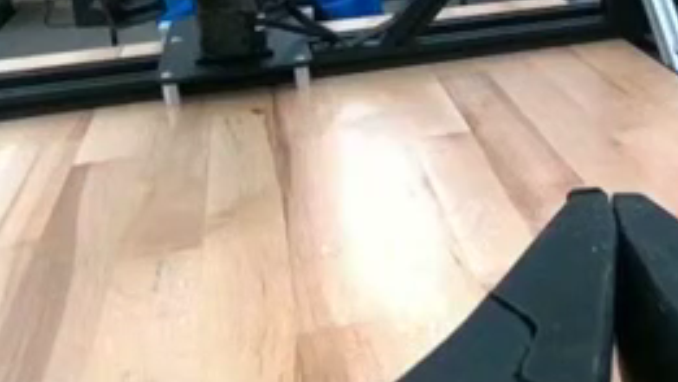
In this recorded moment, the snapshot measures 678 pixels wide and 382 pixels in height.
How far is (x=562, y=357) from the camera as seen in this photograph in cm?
6.4

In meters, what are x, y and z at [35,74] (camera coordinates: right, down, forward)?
(-0.255, -0.104, 0.799)

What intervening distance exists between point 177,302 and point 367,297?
9.7cm

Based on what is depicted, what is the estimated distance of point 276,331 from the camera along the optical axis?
1.409 feet

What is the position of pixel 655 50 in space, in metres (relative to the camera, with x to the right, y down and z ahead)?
(0.288, -0.126, 0.725)

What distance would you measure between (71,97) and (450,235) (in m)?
0.401

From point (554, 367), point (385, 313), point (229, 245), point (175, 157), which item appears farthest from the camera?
point (175, 157)

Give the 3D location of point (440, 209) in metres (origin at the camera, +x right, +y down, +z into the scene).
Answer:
(0.062, 0.011, 0.515)

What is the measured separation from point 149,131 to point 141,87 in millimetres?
82

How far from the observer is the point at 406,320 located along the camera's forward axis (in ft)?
1.376

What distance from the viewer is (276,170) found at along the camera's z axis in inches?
23.37

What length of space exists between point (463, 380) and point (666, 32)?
2.303ft

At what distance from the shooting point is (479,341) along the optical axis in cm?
6.9

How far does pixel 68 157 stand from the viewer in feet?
2.181

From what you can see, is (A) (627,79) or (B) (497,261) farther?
(A) (627,79)

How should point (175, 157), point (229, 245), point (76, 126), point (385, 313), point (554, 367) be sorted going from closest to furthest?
1. point (554, 367)
2. point (385, 313)
3. point (229, 245)
4. point (175, 157)
5. point (76, 126)

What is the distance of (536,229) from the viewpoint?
1.558ft

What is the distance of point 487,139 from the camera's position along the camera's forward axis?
1.958 ft

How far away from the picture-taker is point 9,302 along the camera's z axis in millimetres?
493

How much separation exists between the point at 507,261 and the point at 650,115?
0.740 ft

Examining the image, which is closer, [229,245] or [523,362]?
[523,362]

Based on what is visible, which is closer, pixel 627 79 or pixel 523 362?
pixel 523 362

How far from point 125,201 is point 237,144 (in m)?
0.095
